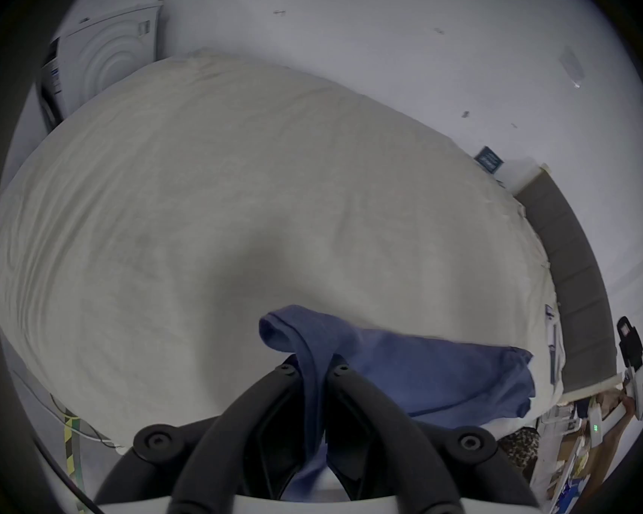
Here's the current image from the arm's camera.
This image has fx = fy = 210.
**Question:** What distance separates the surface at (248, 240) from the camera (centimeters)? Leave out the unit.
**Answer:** 25.8

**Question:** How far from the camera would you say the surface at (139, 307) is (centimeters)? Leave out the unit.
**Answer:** 17.7

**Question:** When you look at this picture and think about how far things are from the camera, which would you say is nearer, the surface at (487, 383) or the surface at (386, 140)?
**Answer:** surface at (487, 383)

